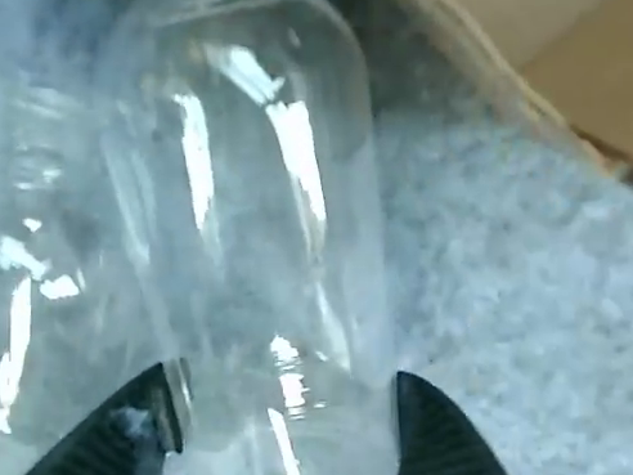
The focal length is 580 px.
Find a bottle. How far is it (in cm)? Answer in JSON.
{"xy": [237, 135], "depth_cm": 11.1}
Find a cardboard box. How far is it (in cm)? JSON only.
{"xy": [557, 41], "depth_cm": 10.1}
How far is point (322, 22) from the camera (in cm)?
10.3
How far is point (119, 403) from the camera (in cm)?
10.9
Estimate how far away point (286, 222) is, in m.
0.118
